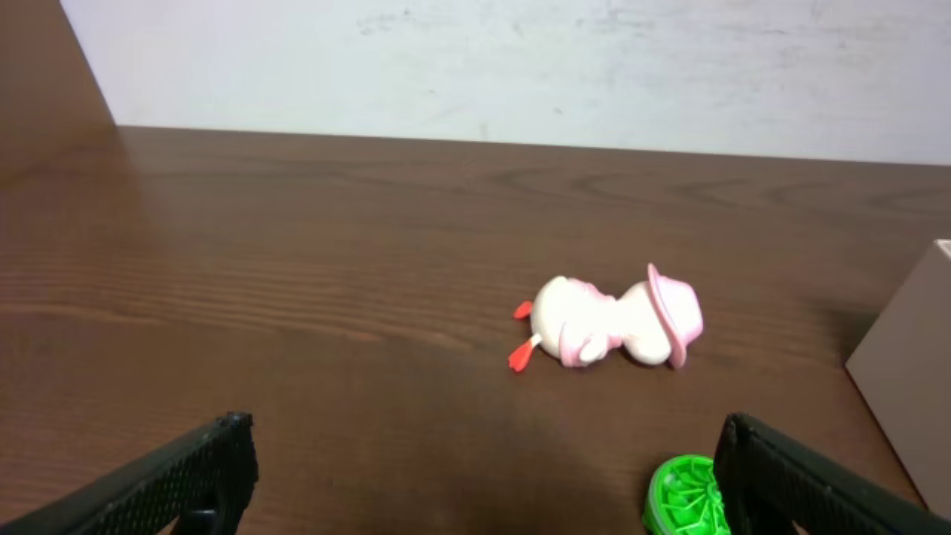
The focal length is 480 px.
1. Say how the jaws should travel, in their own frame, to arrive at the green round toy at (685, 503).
Right 9.5 centimeters, down 12.1 centimeters, forward 7.9 centimeters
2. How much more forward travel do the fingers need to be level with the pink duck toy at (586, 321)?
18.3 centimeters
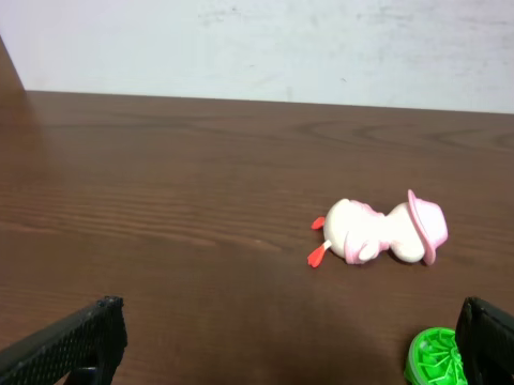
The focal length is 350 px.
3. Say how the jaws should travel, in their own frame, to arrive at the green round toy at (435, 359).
Right 9.6 centimeters, down 12.0 centimeters, forward 8.0 centimeters
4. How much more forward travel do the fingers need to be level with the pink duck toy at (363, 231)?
18.3 centimeters
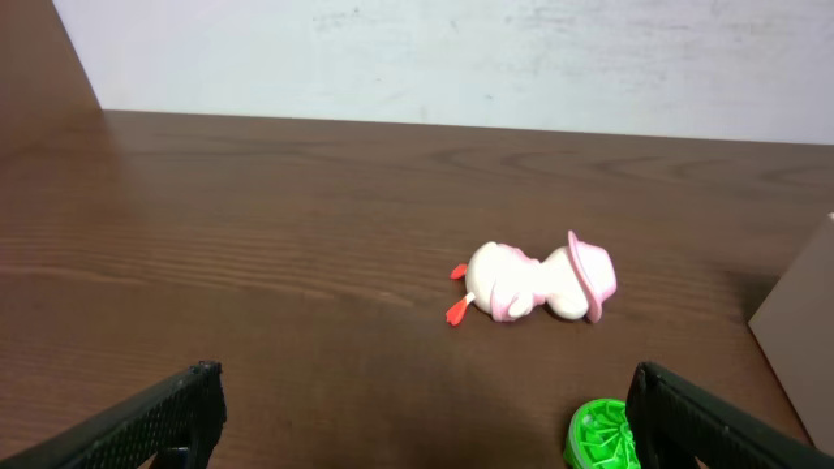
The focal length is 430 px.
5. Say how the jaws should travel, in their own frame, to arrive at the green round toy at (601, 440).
Right 9.5 centimeters, down 12.0 centimeters, forward 7.9 centimeters
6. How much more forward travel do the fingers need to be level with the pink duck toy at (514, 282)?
18.3 centimeters
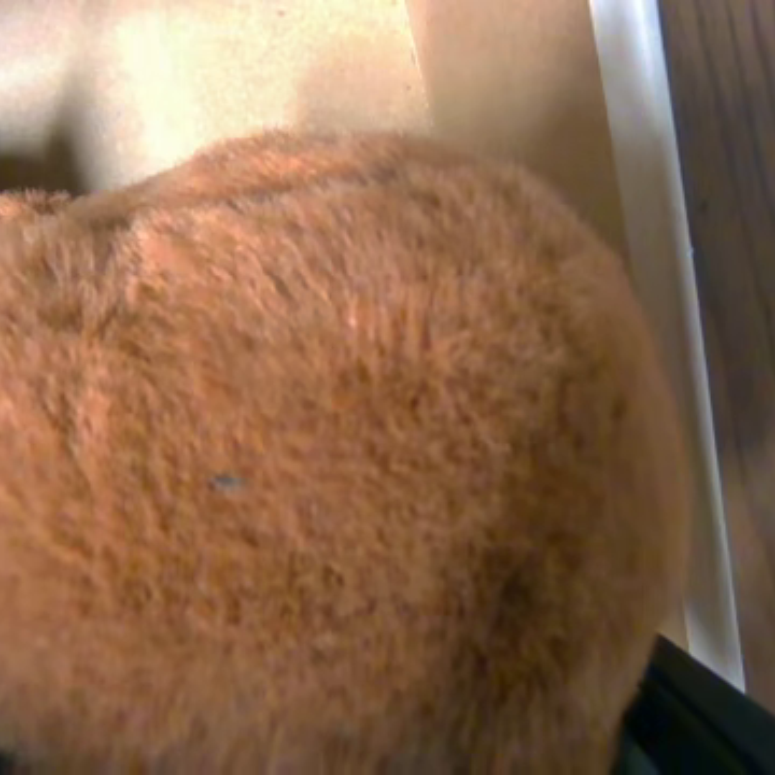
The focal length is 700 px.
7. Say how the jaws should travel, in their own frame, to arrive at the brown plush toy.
Left 1.0 centimeters, up 4.1 centimeters, back 1.7 centimeters
